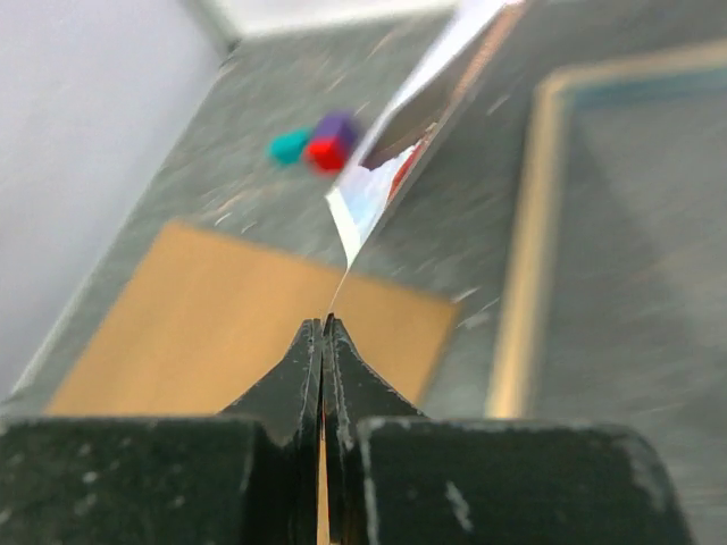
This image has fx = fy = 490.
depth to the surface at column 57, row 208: 65.7 centimetres
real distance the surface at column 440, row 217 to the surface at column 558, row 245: 10.2 centimetres
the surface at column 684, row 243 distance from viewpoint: 34.9 centimetres
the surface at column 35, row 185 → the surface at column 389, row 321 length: 53.8 centimetres
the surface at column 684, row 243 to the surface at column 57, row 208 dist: 72.1 centimetres
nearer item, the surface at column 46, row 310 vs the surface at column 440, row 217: The surface at column 440, row 217
